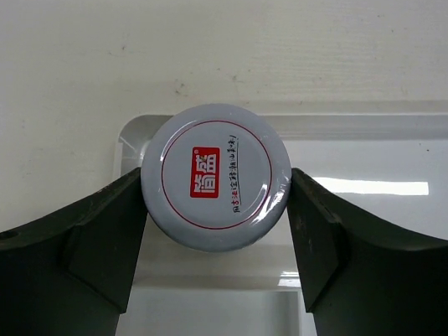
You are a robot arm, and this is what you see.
1. Width of the silver-lidded jar at 215,175 greater than 4in? (yes/no)
No.
